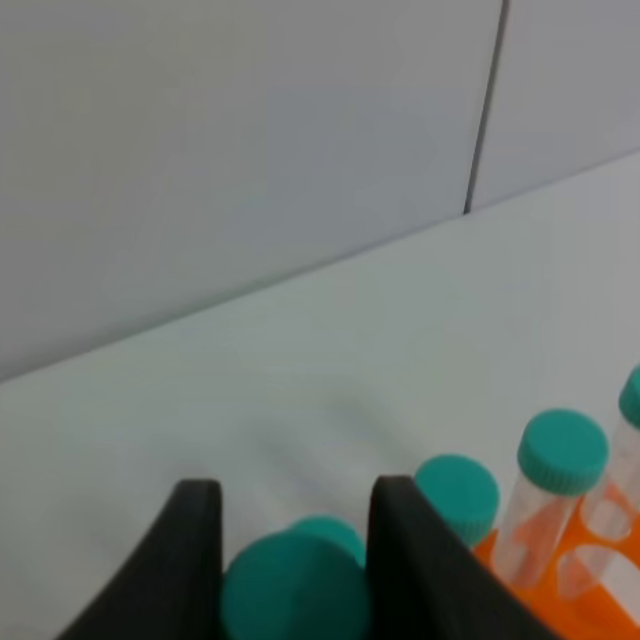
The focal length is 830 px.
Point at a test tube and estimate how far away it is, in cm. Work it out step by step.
Position in the image: (461, 489)
Edge pixels: (435, 457), (491, 528)
Size in pixels = √((491 − 435)² + (528 − 457)²) = 90 px
Physical size ≈ 2.3 cm
Depth = focal length × physical size / size in pixels = 830 × 2.3 / 90 = 21.2 cm
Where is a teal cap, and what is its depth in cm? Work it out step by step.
Position in the image: (564, 448)
Edge pixels: (549, 491), (578, 413)
Size in pixels = √((578 − 549)² + (491 − 413)²) = 83 px
Physical size ≈ 2.4 cm
Depth = focal length × physical size / size in pixels = 830 × 2.4 / 83 = 24.0 cm
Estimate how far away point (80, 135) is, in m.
0.38
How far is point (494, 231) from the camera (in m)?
0.53
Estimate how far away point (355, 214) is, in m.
0.51
